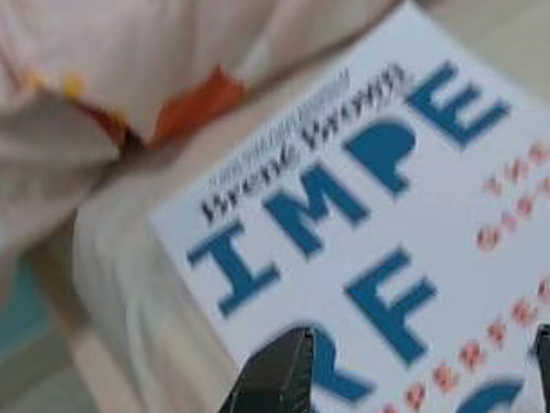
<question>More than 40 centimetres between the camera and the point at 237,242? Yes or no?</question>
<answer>no</answer>
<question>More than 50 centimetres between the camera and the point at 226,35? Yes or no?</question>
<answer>no</answer>
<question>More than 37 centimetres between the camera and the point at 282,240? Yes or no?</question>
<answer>no</answer>
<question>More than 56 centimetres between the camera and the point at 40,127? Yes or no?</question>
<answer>no</answer>
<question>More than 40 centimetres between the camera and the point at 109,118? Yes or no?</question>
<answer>no</answer>
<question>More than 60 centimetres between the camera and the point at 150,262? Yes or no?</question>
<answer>no</answer>
